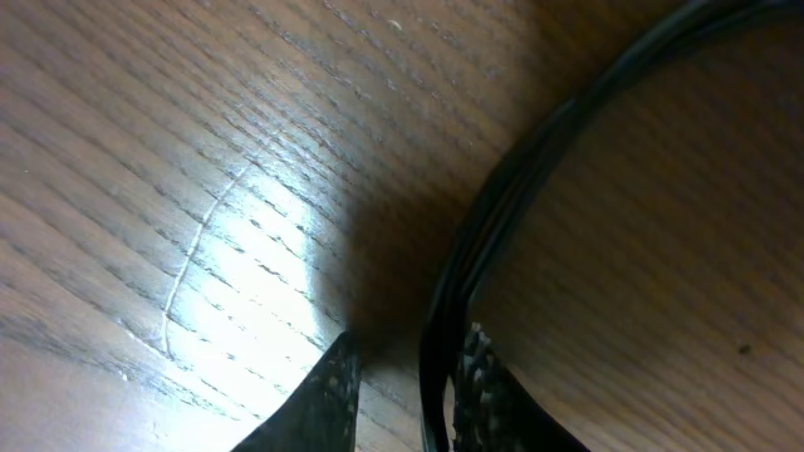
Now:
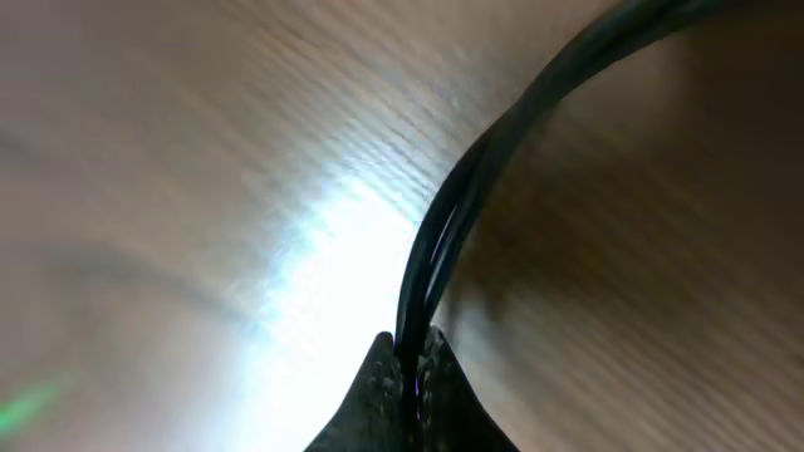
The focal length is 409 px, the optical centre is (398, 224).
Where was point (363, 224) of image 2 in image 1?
[277, 240]
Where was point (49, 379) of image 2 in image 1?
out of view
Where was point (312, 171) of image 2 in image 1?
[199, 172]
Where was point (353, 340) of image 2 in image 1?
[274, 390]
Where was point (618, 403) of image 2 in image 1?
[593, 422]
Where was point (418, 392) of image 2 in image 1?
on the gripper
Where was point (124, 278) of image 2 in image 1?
out of view
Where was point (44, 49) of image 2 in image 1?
out of view
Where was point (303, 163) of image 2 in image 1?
[185, 162]
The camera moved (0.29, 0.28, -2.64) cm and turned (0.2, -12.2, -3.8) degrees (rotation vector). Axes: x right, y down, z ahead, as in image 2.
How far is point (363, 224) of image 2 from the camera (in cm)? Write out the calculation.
In image 1: (277, 240)
Lens distortion: small
Without the rotation = (277, 240) rotated by (-0.2, 12.2, 3.8) degrees = (367, 236)
Disparity in y = 236 − 224 = 12 px
Pixels from centre = 236 − 224 = 12 px
Depth = (focal length × move down − pixels from centre × move ahead) ÷ disparity = (409 × 0.28 − 12 × (-2.64)) ÷ 12 = (114.52 − (-31.68)) ÷ 12 = 146.2 ÷ 12 = 12.2 cm
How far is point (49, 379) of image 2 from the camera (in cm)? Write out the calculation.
In image 1: out of view, so can't triangulate
Depth ≈ 17.4 cm
